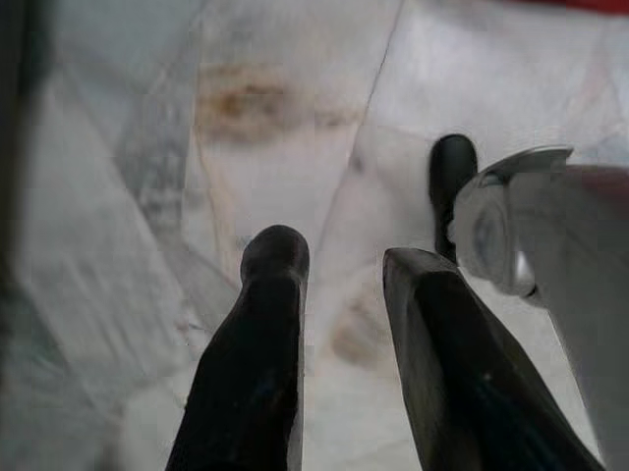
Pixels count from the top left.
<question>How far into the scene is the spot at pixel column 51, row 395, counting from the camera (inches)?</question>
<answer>32.4 in</answer>
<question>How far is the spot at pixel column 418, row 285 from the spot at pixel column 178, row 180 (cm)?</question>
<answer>61.9 cm</answer>
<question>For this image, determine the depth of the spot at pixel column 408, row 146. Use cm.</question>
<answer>58.0 cm</answer>
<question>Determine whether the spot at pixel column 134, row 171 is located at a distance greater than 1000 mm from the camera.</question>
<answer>No</answer>
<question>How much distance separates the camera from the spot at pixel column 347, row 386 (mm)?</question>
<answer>685 mm</answer>
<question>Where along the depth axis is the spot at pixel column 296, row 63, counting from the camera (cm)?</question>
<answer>57.5 cm</answer>
